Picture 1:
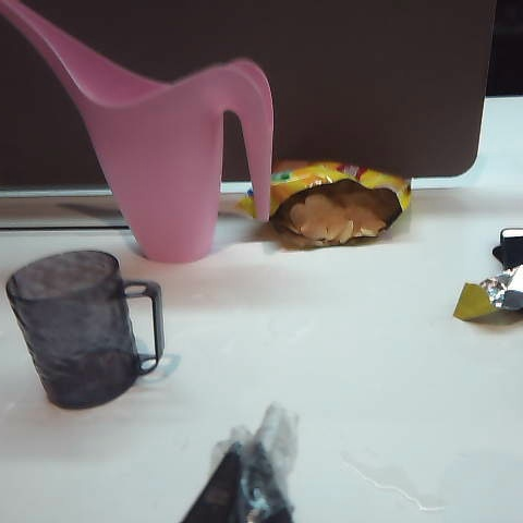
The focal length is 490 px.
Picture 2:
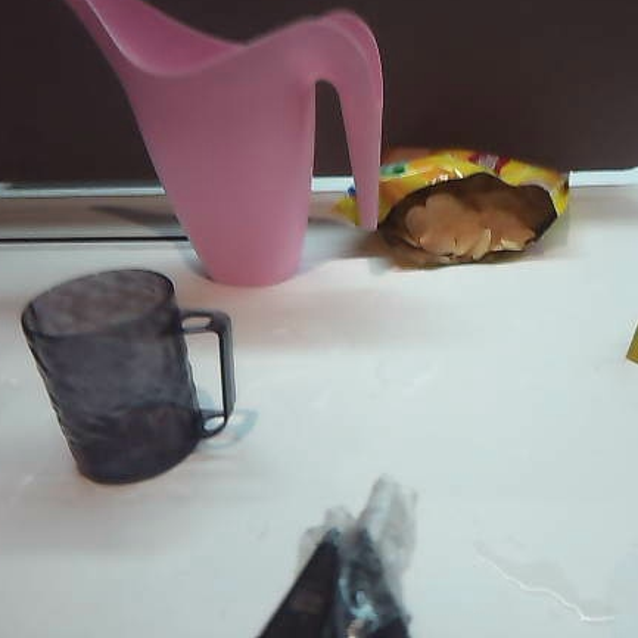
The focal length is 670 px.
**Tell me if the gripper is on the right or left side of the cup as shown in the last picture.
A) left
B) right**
B

